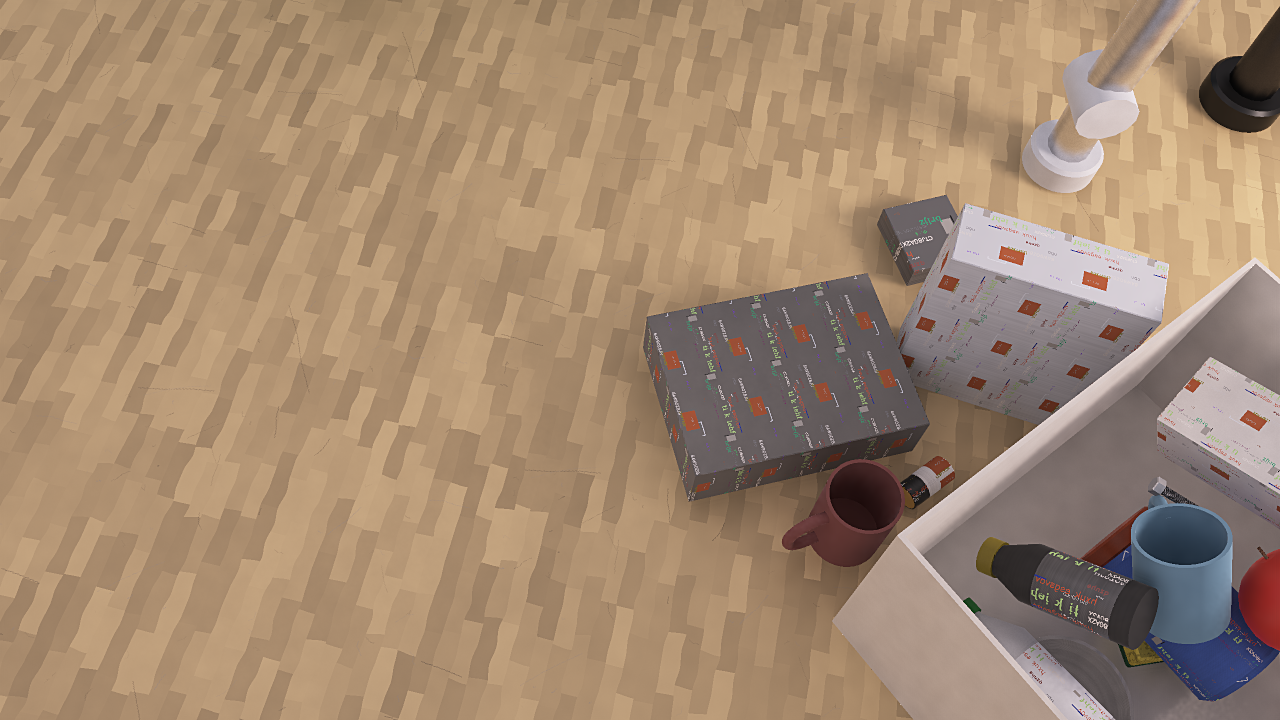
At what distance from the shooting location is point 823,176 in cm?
120.6

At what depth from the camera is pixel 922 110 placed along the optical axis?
49.50 inches

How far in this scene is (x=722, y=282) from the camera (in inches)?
44.71

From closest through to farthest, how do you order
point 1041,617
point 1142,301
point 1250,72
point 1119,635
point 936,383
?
point 1119,635
point 1142,301
point 1041,617
point 936,383
point 1250,72

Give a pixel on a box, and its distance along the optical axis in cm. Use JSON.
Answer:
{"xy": [781, 385], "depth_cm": 101.5}

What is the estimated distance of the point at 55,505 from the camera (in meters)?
0.988

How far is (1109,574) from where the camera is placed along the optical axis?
836 millimetres

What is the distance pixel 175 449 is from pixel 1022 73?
984mm

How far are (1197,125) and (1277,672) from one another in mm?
612

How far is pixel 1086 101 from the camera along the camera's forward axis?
3.623ft

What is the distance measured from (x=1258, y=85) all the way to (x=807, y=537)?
0.732 metres

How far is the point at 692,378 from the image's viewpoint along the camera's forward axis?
1013 millimetres

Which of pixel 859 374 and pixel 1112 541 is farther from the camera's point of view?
pixel 859 374

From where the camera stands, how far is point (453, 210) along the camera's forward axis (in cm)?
115.8

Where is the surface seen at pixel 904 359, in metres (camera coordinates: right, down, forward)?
(0.247, 0.000, 1.058)

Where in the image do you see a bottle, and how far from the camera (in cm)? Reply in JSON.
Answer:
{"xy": [1073, 590], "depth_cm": 83.7}

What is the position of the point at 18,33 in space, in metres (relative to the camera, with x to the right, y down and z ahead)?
(-0.678, -0.356, 1.236)

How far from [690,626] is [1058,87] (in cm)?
75.7
